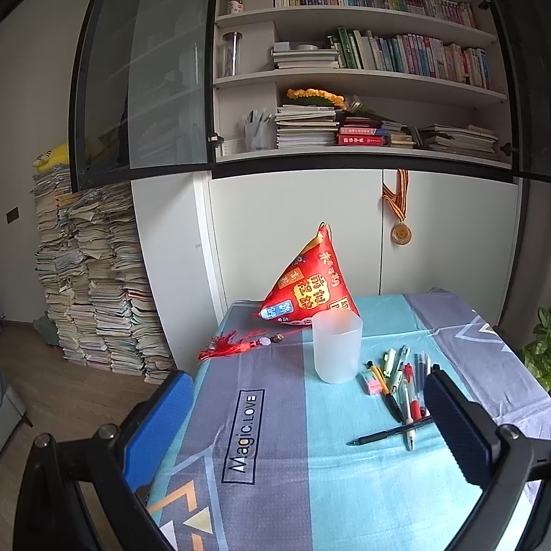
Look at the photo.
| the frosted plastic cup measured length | 116 millimeters |
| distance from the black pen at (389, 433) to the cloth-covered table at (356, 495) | 95 millimeters |
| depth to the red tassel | 497 millimeters |
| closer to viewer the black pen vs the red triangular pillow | the black pen |
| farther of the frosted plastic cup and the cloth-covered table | the frosted plastic cup |
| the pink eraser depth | 393 millimeters |
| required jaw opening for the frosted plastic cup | 70 millimeters |
